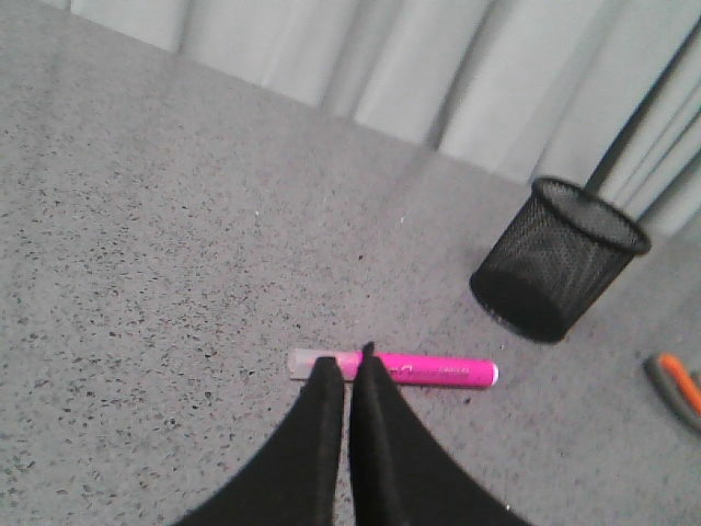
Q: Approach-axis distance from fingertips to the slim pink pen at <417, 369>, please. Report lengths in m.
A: 0.161 meters in the pointing direction.
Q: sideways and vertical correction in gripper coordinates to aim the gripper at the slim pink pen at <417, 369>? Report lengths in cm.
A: Go 4.0 centimeters right and 10.2 centimeters down.
